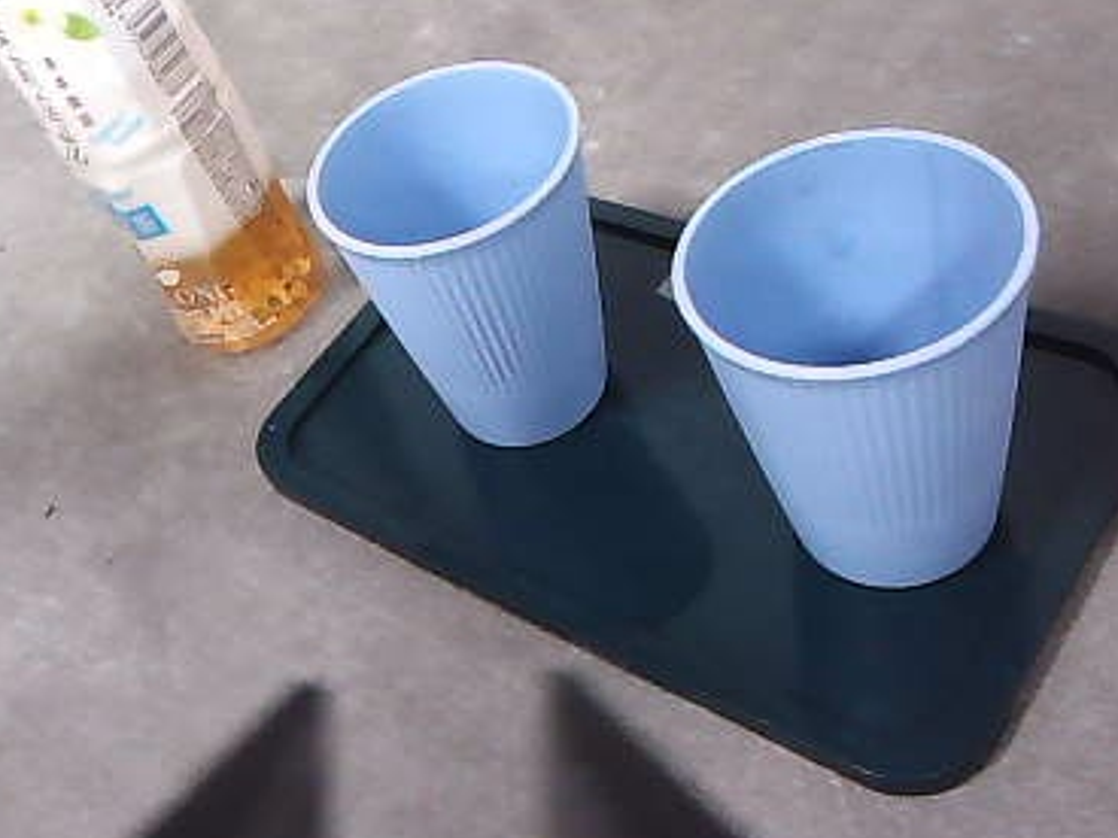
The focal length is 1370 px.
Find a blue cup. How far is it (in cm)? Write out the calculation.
Pixel: (448, 186)
Endpoints: (434, 70), (476, 435)
Size in pixels = sqrt((476 - 434)**2 + (435 - 70)**2) = 367 px
Actual size ~ 11.9 cm
Depth = focal length * actual size / size in pixels = 1370 * 11.9 / 367 = 44.4 cm
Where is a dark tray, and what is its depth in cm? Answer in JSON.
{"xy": [636, 535], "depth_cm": 42.1}
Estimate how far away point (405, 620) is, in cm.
43.2
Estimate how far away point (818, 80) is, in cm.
53.0
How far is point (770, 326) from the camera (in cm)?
37.7
